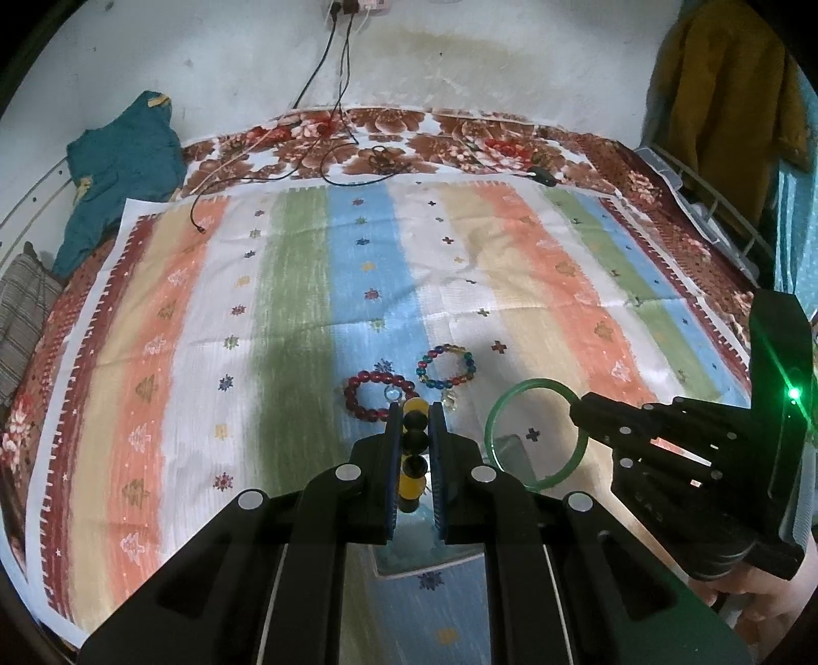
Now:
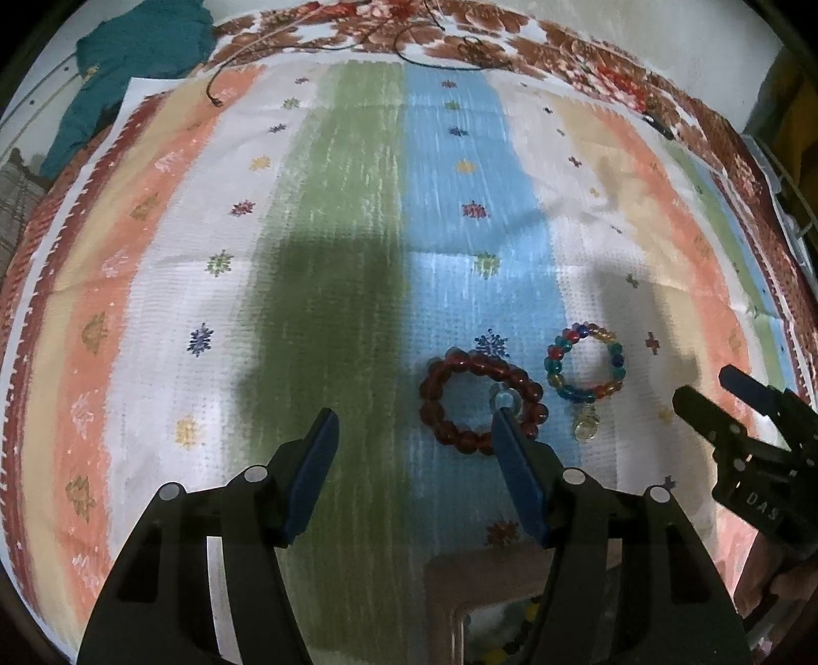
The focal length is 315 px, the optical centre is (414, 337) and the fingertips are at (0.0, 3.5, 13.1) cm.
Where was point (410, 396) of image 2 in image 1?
[340, 397]
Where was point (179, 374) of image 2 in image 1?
[215, 403]
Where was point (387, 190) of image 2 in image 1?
[321, 291]
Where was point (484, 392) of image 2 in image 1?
[381, 390]
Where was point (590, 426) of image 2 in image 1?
[451, 401]
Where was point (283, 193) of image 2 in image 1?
[261, 299]
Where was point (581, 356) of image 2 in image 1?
[440, 363]
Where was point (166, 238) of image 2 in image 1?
[192, 329]
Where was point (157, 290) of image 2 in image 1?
[192, 359]
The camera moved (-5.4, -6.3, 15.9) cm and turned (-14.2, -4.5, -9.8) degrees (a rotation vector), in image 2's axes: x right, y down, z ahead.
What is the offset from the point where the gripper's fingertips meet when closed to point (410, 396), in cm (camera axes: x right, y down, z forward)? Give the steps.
Same point in image 1: (340, 397)
Lens distortion: small
With the camera's turn undone = (340, 397) rotated by (14.2, 4.5, 9.8) degrees = (364, 307)
Disparity in y = 307 - 396 = -89 px
Pixels from centre = 307 - 337 = -30 px
Depth = (focal length * move down - pixels from centre * move ahead) / disparity = (315 * (-6.3) - (-30) * 15.9) / (-89) = (-1984.5 - (-477)) / (-89) = -1507.5 / (-89) = 16.9 cm
Right of the camera = (x - centre x) * depth / focal length = (410 - 414) * 16.9 / 315 = -0.2 cm
Down from the camera = (y - centre y) * depth / focal length = (396 - 337) * 16.9 / 315 = 3.2 cm
Offset = (right, down, depth) - fingertips = (-0.2, 3.2, 16.9) - (0.0, 3.5, 13.1) = (-0.2, -0.3, 3.8) cm
Would closing now pinch that exact spot? no
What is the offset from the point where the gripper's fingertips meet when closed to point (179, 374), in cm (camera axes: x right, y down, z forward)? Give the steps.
Same point in image 1: (215, 403)
Lens distortion: noticeable, but triangulation still works here
With the camera's turn undone = (215, 403) rotated by (14.2, 4.5, 9.8) degrees = (248, 292)
Disparity in y = 292 - 374 = -82 px
Pixels from centre = 292 - 337 = -45 px
Depth = (focal length * move down - pixels from centre * move ahead) / disparity = (315 * (-6.3) - (-45) * 15.9) / (-82) = (-1984.5 - (-715.5)) / (-82) = -1269 / (-82) = 15.5 cm
Right of the camera ≈ -14.6 cm
Down from the camera ≈ 2.3 cm
Offset = (right, down, depth) - fingertips = (-14.6, 2.3, 15.5) - (0.0, 3.5, 13.1) = (-14.6, -1.2, 2.4) cm
Would closing now pinch that exact spot? no
